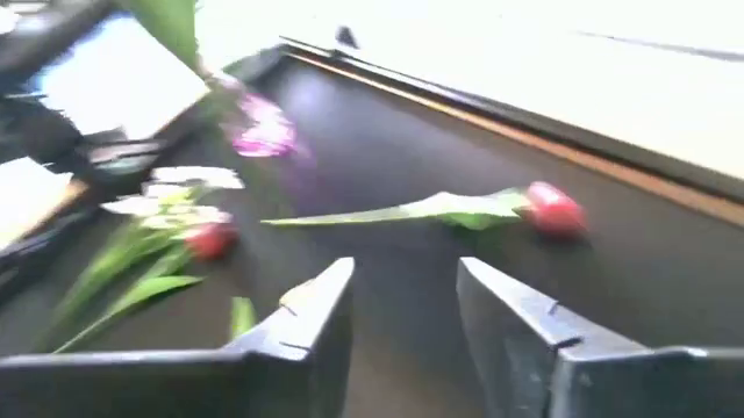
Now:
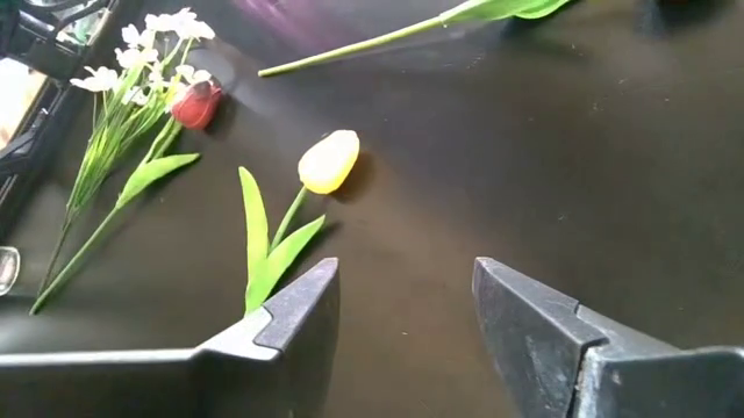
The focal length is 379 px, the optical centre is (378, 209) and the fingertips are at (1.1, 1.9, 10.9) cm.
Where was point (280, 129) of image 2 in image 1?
[277, 269]
